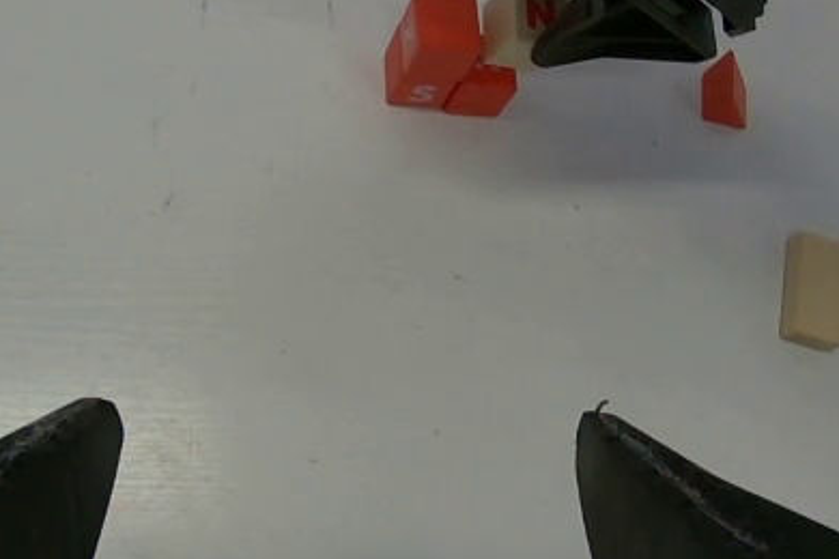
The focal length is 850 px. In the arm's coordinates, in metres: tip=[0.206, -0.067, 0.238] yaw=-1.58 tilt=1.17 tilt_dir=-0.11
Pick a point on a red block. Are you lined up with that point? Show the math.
Red block: at (435, 44)
Where the gripper would land if it went straight down: (233, 508)
Error right in the image ≈ 0.072 m
Error up in the image ≈ 0.200 m
Image right, in the arm's axes = (cos(yaw), sin(yaw)) = (cos(-1.58), sin(-1.58)) = (-0.009, -1.000)
Image up, in the arm's axes = (-sin(yaw), cos(yaw)) = (1.000, -0.009)
Move = error right * image right + error up * image up = 0.072 * (-0.009, -1.000) + 0.200 * (1.000, -0.009) = (0.199, -0.074) m
Goal = tip + move = (0.206, -0.067) + (0.199, -0.074) = (0.405, -0.141) m
Length of the move = sqrt(0.199^2 + (-0.074)^2) = 0.212 m
Lined up (within 0.02 m)? 0.212 >= 0.02, so no
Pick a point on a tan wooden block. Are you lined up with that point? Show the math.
Tan wooden block: at (818, 259)
Where the gripper would land if it went straight down: (233, 508)
Error right in the image ≈ 0.303 m
Error up in the image ≈ 0.138 m
Image right, in the arm's axes = (cos(yaw), sin(yaw)) = (cos(-1.58), sin(-1.58)) = (-0.009, -1.000)
Image up, in the arm's axes = (-sin(yaw), cos(yaw)) = (1.000, -0.009)
Move = error right * image right + error up * image up = 0.303 * (-0.009, -1.000) + 0.138 * (1.000, -0.009) = (0.135, -0.304) m
Goal = tip + move = (0.206, -0.067) + (0.135, -0.304) = (0.341, -0.371) m
Length of the move = sqrt(0.135^2 + (-0.304)^2) = 0.333 m
Lined up (within 0.02 m)? 0.333 >= 0.02, so no
